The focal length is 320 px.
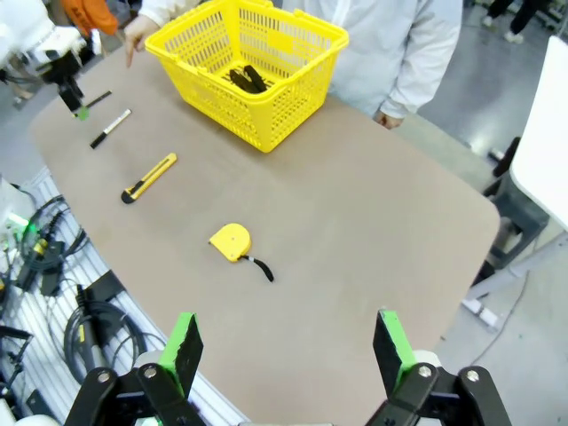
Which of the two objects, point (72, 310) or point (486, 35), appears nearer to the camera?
point (72, 310)

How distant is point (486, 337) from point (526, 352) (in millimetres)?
286

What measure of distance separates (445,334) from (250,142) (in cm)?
127.1

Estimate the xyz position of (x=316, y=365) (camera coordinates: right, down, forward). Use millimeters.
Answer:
(49, 223, 462)

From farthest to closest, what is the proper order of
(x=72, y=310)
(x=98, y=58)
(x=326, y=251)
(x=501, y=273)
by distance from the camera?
1. (x=98, y=58)
2. (x=501, y=273)
3. (x=72, y=310)
4. (x=326, y=251)

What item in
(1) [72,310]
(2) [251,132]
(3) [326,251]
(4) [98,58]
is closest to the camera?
(3) [326,251]

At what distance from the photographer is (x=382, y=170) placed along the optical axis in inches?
23.94

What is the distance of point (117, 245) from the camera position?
0.564 metres

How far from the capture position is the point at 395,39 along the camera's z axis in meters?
0.572

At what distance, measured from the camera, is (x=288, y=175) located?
0.612 m

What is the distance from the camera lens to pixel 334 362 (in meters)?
0.463

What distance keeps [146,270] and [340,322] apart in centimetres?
34.8

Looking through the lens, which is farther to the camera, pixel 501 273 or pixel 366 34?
pixel 501 273

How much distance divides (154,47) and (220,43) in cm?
21.0

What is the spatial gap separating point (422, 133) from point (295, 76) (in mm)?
1605

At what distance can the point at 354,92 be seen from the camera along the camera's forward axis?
72.7 centimetres

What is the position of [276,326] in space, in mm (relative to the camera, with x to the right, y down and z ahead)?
(-13, 168, 492)

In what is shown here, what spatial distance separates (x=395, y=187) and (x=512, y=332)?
4.366 feet

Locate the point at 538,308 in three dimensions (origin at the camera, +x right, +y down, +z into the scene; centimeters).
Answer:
(137.5, 47.7, 131.2)

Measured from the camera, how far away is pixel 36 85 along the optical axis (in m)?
2.338

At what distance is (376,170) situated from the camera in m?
0.609

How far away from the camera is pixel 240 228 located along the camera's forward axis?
0.544 metres

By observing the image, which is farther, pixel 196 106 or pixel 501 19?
pixel 501 19
